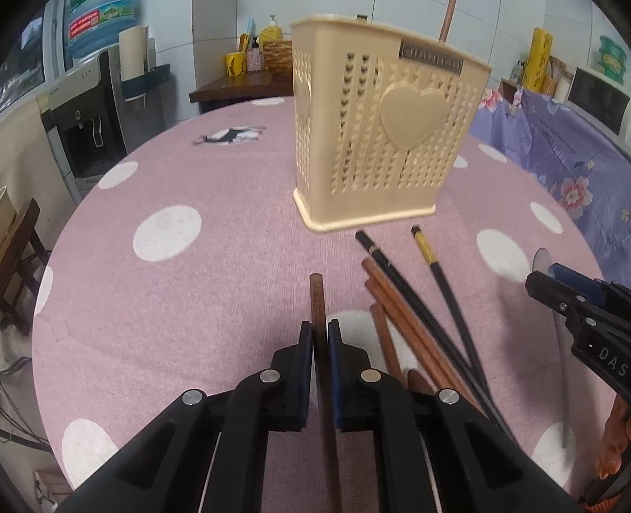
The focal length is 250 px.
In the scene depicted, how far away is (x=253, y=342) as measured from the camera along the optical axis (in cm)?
13.9

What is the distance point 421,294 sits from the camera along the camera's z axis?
6.56 inches

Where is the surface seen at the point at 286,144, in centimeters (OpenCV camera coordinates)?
(-3.9, -14.8, 30.8)

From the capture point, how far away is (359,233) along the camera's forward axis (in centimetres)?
19.5

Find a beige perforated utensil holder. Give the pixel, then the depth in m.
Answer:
(377, 127), 0.143 m

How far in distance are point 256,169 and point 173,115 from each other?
0.786 metres

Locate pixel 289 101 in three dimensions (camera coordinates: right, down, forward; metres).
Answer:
(-0.057, -0.331, 0.461)

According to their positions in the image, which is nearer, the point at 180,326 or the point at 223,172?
the point at 180,326

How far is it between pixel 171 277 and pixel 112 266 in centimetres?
7.1

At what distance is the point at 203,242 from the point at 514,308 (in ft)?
0.869

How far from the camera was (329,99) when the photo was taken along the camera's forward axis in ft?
0.395

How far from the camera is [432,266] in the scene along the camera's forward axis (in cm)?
17.9

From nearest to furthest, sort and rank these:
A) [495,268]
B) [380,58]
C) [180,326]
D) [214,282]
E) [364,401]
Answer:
[364,401], [380,58], [180,326], [214,282], [495,268]

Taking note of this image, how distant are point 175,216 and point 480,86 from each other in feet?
0.922

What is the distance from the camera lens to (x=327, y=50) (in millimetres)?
97

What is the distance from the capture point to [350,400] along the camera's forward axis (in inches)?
2.59

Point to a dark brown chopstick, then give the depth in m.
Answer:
(317, 299), 0.136 m

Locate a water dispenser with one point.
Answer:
[89, 124]

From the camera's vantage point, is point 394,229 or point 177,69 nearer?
point 394,229

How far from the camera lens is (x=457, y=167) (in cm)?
31.2
